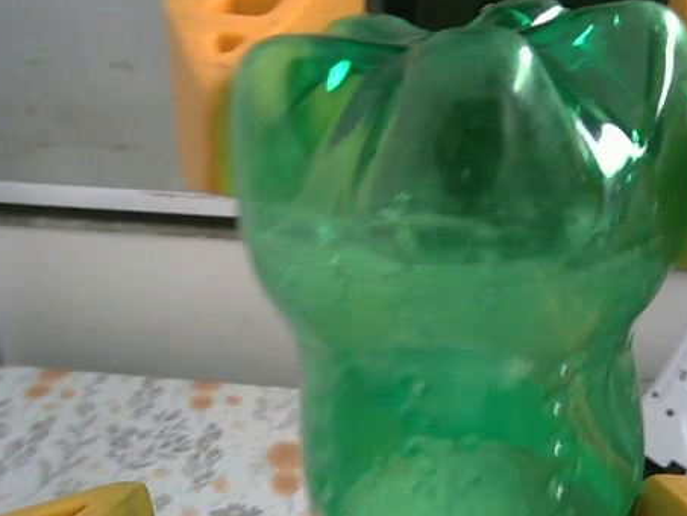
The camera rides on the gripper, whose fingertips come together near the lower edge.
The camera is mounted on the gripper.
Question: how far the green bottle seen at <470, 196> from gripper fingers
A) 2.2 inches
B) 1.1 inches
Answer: A)

